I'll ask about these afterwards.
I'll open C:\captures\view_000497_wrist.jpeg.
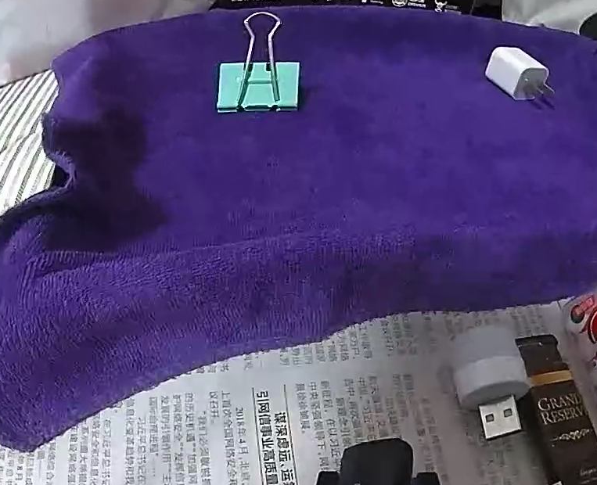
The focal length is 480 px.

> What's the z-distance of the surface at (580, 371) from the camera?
about 0.152 m
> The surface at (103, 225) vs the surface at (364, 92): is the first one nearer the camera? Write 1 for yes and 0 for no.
1
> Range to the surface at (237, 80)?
about 0.242 m
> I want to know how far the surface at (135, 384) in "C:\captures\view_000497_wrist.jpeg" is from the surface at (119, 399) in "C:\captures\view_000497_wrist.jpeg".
about 0.008 m
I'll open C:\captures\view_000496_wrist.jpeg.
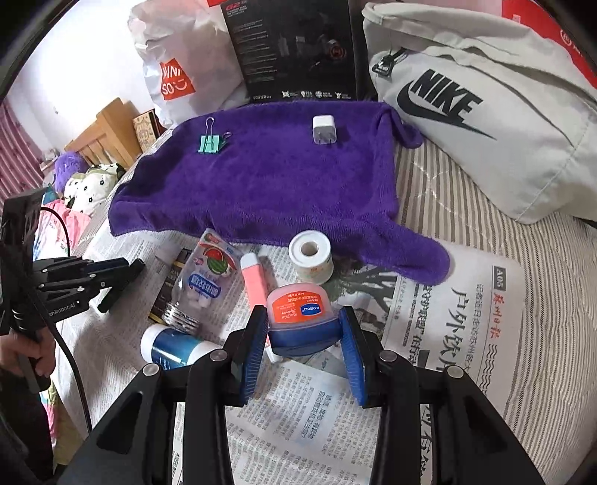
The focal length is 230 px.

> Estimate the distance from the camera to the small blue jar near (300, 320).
about 0.103 m
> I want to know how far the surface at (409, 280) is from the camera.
about 0.157 m
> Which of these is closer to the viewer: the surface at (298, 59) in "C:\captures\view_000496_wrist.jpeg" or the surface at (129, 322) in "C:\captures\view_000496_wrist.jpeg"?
the surface at (129, 322) in "C:\captures\view_000496_wrist.jpeg"
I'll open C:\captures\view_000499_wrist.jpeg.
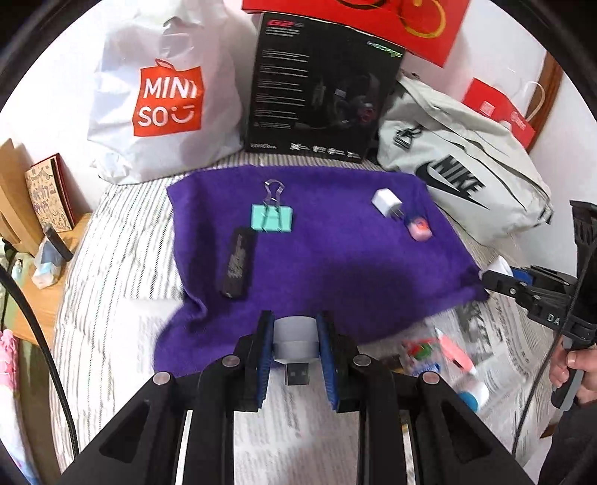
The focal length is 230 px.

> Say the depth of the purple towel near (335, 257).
about 0.241 m
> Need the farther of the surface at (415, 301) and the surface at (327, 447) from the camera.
the surface at (415, 301)
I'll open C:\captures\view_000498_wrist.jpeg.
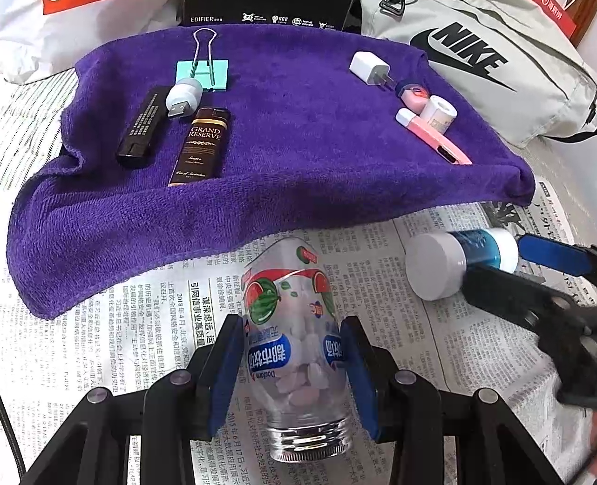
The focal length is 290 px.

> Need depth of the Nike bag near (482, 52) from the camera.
about 0.236 m
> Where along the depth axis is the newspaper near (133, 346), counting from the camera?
about 0.107 m
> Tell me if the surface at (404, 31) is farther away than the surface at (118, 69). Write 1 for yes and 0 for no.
1
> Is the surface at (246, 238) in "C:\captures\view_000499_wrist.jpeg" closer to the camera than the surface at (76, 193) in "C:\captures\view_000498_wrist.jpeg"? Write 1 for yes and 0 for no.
0
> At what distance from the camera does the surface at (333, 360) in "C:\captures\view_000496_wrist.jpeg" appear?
about 0.140 m
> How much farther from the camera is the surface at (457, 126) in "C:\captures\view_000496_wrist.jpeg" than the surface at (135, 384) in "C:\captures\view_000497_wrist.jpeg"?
0.027 m
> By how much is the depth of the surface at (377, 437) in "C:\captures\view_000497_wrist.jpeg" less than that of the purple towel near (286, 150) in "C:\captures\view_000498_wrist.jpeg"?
0.041 m
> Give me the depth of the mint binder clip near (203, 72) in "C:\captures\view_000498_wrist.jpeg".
about 0.185 m
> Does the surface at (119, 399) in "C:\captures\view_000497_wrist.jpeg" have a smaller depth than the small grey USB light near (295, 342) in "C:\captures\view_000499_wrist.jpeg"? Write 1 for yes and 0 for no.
0
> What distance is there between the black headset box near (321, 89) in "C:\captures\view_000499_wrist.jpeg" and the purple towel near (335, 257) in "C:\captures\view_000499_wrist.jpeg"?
about 0.240 m
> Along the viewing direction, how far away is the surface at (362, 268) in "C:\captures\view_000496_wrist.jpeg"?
about 0.170 m
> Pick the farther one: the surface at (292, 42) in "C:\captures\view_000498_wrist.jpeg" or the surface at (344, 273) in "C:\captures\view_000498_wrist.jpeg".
the surface at (292, 42) in "C:\captures\view_000498_wrist.jpeg"
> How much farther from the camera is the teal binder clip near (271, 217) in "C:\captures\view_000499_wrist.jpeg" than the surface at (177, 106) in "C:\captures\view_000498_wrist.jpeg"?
0.079 m
